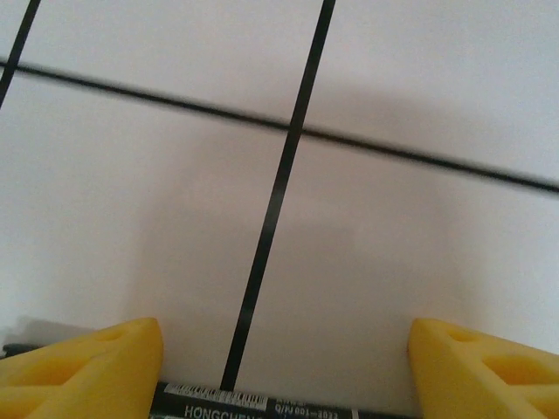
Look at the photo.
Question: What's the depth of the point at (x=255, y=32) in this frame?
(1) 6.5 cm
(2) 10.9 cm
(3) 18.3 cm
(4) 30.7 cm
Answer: (2)

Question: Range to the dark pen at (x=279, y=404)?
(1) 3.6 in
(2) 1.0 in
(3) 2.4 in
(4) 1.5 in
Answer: (1)

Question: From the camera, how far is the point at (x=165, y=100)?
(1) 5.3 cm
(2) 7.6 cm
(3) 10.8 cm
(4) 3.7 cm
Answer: (3)

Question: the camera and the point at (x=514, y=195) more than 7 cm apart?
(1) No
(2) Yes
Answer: (2)

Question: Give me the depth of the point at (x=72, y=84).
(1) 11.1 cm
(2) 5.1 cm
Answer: (1)

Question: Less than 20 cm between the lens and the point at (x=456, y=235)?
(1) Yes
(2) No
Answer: (1)

